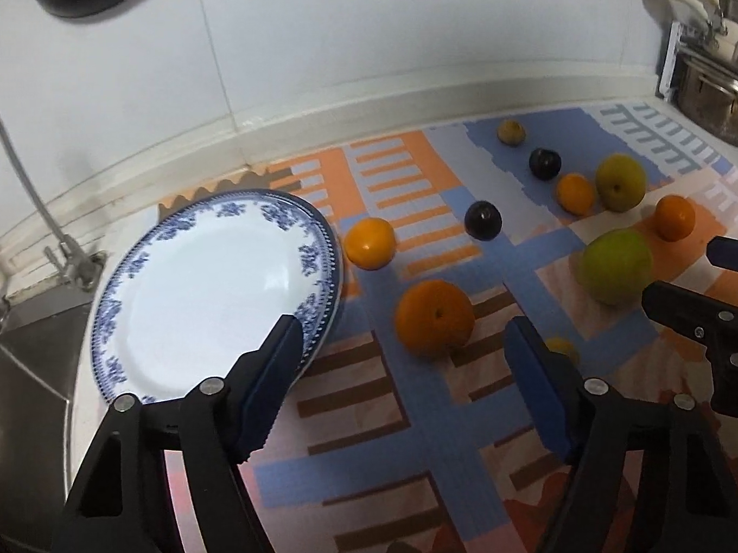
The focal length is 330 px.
Is the width of the small orange @ x=435, y=319 smaller than 3 inches? True or false?

true

When the small yellow fruit @ x=510, y=133 is the comparison point, does the small orange @ x=435, y=319 sit farther from the camera or closer to it?

closer

If the robot picked up the small orange @ x=435, y=319, which horizontal direction would it need to carry it to reach the plate @ x=203, y=287?

left

Seen from the camera, does the small yellow fruit @ x=510, y=133 appear farther or closer than the plate @ x=203, y=287?

farther

Which is it in the photo: is the small yellow fruit @ x=510, y=133 up or down from the plate @ x=203, y=287?

up

To put the small orange @ x=435, y=319 at the small yellow fruit @ x=510, y=133, which way in the frame must it move? Answer with up or down.

up

